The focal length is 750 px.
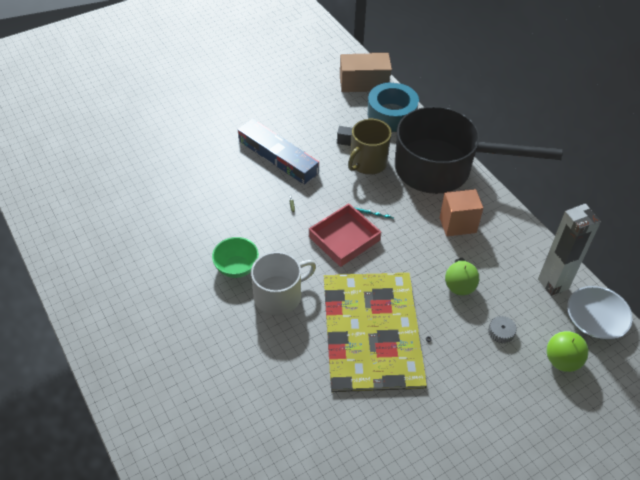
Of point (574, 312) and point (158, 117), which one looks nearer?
point (574, 312)

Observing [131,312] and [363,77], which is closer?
[131,312]

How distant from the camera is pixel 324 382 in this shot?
4.274ft

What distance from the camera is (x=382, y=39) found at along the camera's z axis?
3437 mm

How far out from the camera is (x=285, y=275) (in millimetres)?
1433

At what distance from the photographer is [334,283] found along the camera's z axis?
142.1 centimetres

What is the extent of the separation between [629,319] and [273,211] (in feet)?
2.33

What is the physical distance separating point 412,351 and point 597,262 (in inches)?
61.03

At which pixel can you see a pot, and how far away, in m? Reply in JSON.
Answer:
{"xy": [444, 144], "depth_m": 1.673}

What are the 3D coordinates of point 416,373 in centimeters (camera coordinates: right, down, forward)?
(16.7, 23.1, 130.3)

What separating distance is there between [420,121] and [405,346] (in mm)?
543

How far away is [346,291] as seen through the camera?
1.41 meters

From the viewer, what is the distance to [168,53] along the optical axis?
1.87 meters

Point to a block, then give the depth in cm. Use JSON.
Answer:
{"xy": [364, 71], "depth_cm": 174.1}

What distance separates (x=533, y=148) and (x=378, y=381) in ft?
1.90

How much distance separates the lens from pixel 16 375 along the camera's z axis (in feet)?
7.66

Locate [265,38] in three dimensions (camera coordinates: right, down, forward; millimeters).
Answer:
(-139, -512, 1913)

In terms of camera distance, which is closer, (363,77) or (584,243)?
(584,243)

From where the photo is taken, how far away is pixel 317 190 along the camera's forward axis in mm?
1586
